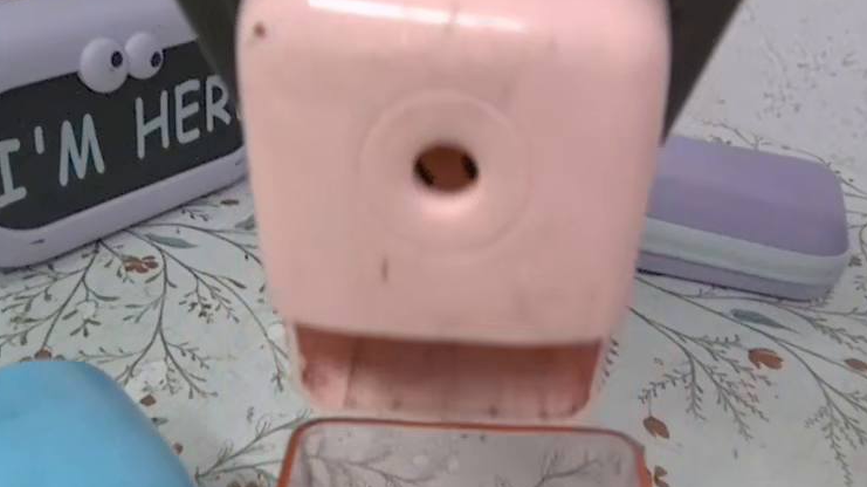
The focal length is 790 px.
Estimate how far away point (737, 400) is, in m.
0.330
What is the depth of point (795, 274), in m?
0.376
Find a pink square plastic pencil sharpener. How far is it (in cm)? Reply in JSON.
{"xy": [455, 8], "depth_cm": 8.7}
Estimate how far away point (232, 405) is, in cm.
30.5
